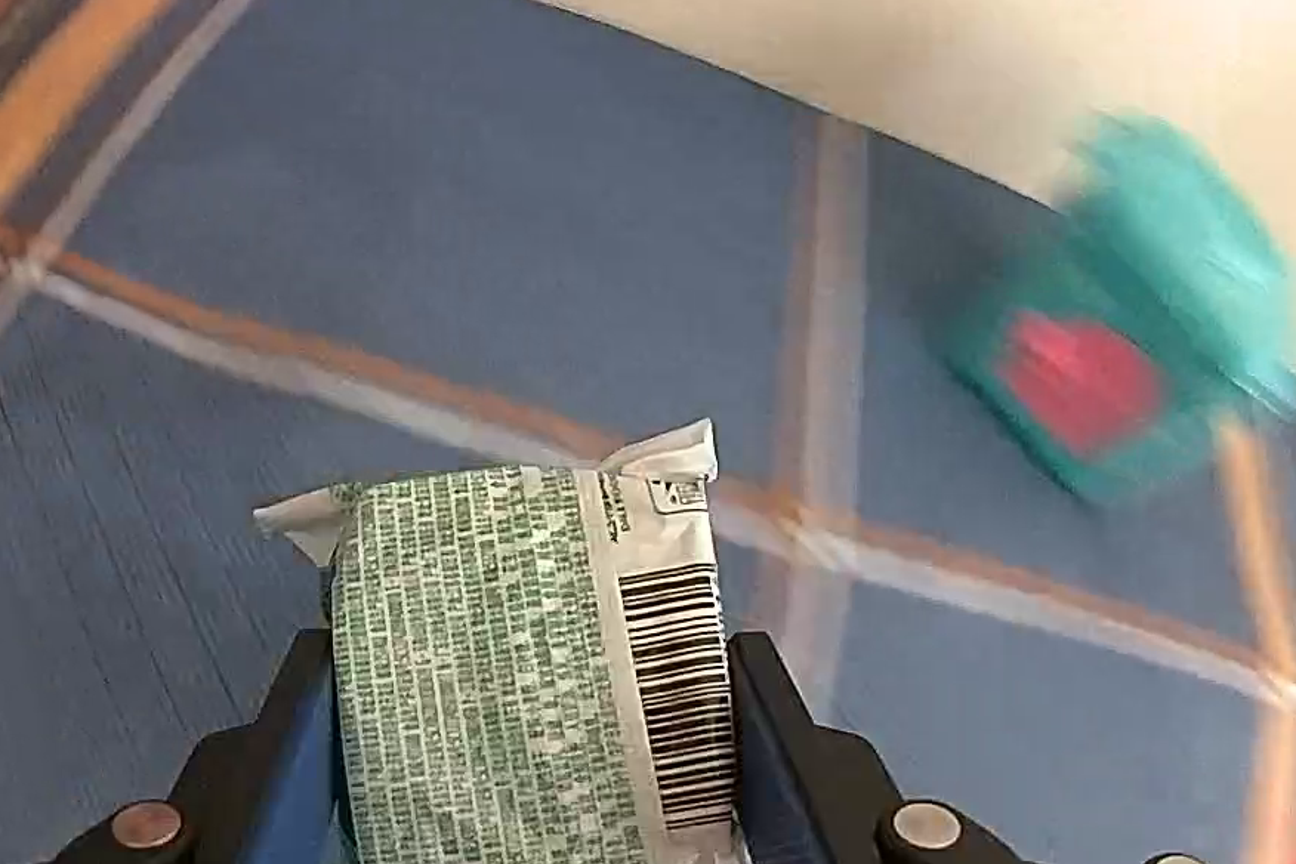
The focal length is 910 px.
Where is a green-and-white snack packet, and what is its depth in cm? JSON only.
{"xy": [531, 709], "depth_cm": 9.6}
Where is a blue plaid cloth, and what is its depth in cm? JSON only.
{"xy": [383, 235], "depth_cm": 20.0}
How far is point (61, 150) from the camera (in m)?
0.192
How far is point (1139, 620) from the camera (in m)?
0.204
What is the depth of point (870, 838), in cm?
7.3
